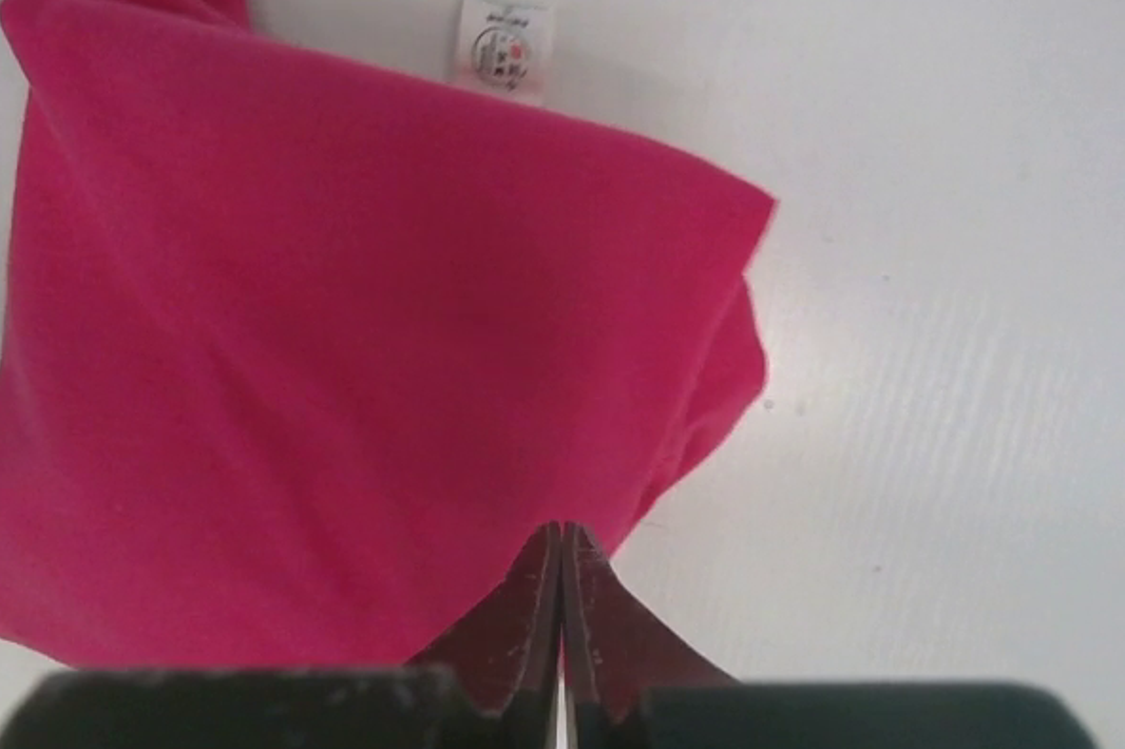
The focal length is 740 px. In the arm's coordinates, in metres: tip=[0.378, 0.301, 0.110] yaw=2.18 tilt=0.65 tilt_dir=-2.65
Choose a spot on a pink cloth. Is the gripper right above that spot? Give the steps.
Pink cloth: pixel (350, 324)
Spot straight below the gripper: (548, 492)
Offset right in the image: about -0.045 m
Offset up in the image: about 0.041 m
Image right, in the arm's axes = (cos(yaw), sin(yaw)) = (cos(2.18), sin(2.18)) = (-0.572, 0.820)
Image up, in the arm's axes = (-sin(yaw), cos(yaw)) = (-0.820, -0.572)
Move = offset right * image right + offset up * image up = -0.045 * (-0.572, 0.820) + 0.041 * (-0.820, -0.572) = (-0.008, -0.060) m
Goal = tip + move = (0.378, 0.301) + (-0.008, -0.060) = (0.370, 0.241) m
Length of the move = sqrt((-0.008)^2 + (-0.060)^2) = 0.061 m
Lined up (within 0.02 m)? 0.061 >= 0.02, so no
